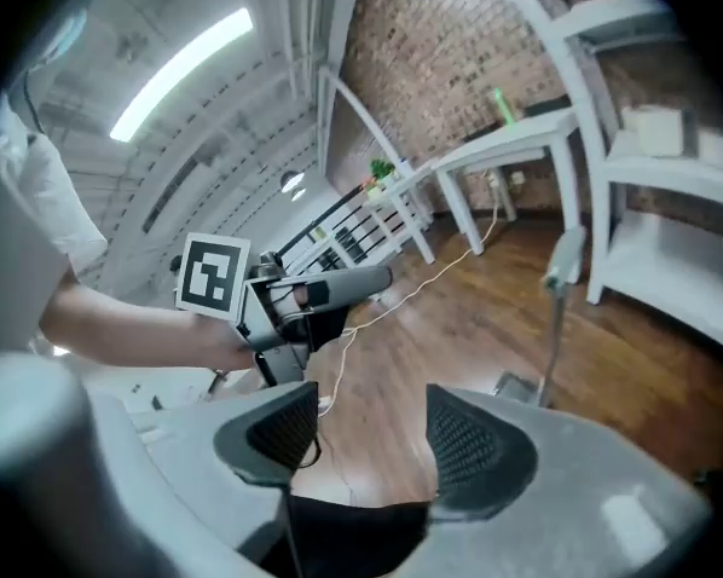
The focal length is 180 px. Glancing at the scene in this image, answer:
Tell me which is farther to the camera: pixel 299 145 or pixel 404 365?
pixel 299 145

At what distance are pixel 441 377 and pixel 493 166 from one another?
43.40 inches

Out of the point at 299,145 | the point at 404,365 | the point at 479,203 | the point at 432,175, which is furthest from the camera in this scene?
the point at 299,145

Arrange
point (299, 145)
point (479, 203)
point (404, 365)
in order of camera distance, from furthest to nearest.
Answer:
point (299, 145) → point (479, 203) → point (404, 365)

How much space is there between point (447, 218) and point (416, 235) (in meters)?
0.97

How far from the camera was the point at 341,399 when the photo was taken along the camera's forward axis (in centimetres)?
106.3

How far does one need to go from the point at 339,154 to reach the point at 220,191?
253.9cm

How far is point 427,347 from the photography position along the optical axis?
38.57 inches

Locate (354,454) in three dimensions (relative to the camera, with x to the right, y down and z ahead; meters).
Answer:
(-0.042, 0.828, 0.730)

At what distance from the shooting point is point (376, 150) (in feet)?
7.58

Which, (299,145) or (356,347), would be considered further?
(299,145)

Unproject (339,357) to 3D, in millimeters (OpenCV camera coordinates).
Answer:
(-183, 549, 1412)

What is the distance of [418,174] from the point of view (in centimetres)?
128.5

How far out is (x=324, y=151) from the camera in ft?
13.08

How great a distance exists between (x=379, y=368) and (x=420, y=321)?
0.41 m

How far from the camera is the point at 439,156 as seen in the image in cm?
152.6

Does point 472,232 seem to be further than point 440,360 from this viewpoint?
Yes

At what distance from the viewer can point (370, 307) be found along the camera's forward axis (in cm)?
168.3

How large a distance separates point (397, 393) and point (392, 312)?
0.67 meters

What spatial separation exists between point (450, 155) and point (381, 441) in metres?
1.66

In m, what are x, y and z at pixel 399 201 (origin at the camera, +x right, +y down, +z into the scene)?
(0.297, -0.698, 1.349)

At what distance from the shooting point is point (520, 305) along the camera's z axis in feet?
2.50

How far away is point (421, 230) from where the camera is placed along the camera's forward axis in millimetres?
2321
